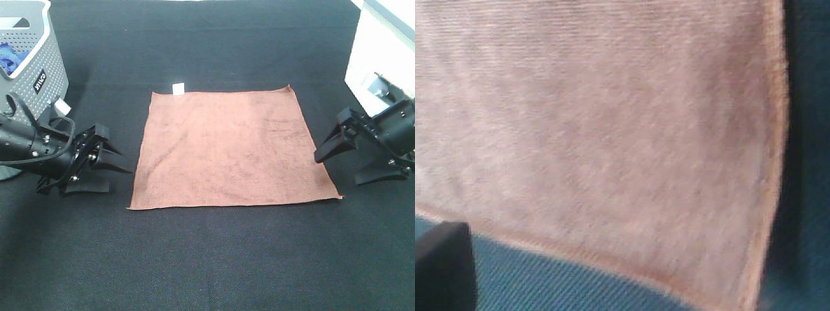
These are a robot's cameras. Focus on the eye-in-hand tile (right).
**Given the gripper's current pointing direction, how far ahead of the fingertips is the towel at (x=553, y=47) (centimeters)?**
~8.9 centimeters

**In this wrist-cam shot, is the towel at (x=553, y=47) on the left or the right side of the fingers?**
left

